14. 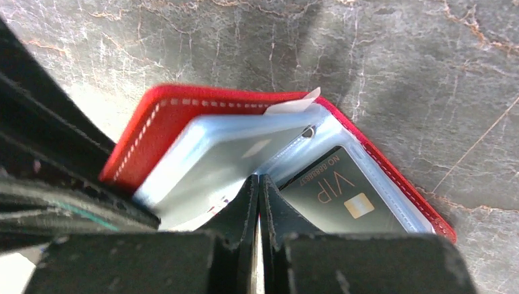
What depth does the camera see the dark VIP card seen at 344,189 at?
4.9 in
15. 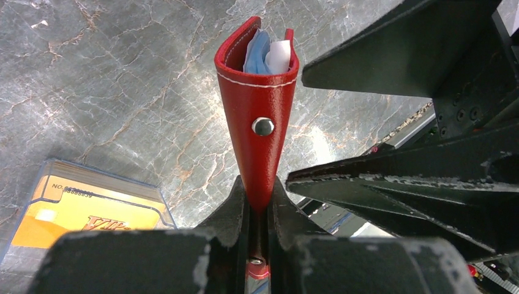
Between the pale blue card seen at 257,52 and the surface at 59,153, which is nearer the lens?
The pale blue card seen at 257,52
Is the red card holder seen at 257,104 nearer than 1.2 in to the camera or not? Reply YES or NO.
NO
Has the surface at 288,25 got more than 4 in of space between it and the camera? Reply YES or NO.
YES
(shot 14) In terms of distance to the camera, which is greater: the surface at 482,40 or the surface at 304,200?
The surface at 304,200
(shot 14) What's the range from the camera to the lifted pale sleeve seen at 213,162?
3.8 in
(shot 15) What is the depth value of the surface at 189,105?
9.2 in
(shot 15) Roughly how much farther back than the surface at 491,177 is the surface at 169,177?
7.1 in
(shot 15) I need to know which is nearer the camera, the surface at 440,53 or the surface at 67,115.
The surface at 440,53
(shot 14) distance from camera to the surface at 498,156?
4.1 in
